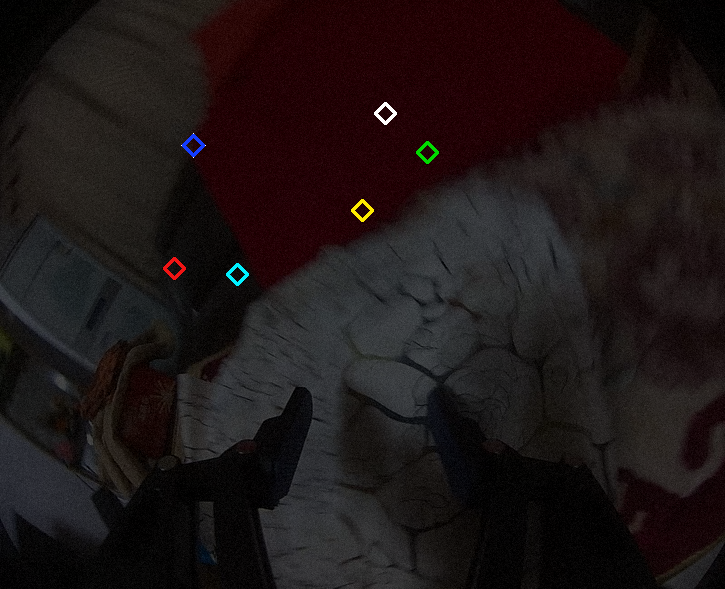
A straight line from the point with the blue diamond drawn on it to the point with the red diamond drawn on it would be 18 inches long.
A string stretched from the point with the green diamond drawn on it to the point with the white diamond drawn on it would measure 4 inches.
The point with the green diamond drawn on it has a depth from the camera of 14 inches.
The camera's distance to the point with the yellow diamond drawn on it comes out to 17 inches.
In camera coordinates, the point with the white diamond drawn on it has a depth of 14 inches.
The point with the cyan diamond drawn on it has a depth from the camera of 25 inches.
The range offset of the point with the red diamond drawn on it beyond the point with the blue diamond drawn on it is 12 inches.
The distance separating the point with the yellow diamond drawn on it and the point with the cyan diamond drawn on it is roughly 15 inches.
